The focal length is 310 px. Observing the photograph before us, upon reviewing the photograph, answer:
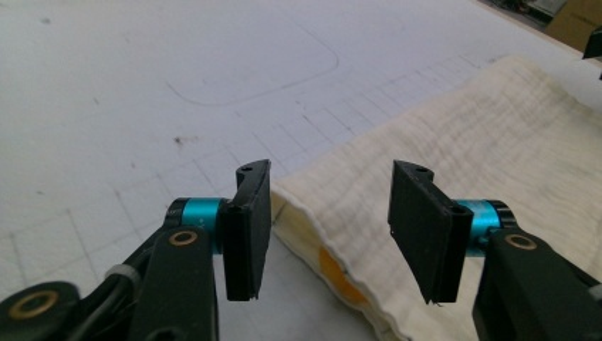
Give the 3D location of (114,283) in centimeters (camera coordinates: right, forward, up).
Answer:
(-3.6, 6.0, -2.2)

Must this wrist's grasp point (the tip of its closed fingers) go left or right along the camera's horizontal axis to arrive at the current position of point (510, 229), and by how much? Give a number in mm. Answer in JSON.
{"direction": "right", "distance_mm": 38}

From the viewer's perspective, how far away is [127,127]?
173 millimetres

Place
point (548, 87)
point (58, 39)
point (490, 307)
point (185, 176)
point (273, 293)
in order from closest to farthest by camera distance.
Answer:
1. point (490, 307)
2. point (273, 293)
3. point (185, 176)
4. point (58, 39)
5. point (548, 87)

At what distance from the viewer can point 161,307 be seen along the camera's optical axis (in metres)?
0.050

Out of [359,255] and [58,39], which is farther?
[58,39]

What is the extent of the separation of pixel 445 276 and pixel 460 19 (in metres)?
0.437

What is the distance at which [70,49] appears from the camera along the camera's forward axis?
8.19 inches

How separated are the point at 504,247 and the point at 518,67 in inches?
13.67

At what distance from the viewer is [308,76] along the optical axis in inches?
9.55

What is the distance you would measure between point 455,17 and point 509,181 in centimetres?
29.1

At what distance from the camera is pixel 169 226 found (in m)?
0.075

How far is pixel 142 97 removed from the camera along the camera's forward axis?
191 mm

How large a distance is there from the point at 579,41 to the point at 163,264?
10.686ft

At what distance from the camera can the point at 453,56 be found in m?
0.321

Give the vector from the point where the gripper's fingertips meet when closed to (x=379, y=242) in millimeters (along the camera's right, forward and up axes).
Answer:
(28, 34, -27)

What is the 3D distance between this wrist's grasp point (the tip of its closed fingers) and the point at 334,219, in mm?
34

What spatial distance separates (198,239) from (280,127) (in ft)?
0.453

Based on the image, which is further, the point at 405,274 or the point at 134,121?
the point at 134,121

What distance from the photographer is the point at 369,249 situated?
14.1cm

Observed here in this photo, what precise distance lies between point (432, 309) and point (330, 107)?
0.142 meters

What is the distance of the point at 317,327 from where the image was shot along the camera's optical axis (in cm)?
12.5

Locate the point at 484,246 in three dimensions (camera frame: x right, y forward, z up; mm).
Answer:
(45, 75, -19)

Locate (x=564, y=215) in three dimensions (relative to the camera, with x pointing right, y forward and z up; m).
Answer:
(0.169, 0.196, -0.029)

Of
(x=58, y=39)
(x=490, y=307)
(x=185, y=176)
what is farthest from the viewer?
(x=58, y=39)

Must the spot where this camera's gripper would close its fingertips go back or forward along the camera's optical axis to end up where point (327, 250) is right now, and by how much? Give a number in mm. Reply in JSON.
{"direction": "forward", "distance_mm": 21}

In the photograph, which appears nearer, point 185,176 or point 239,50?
point 185,176
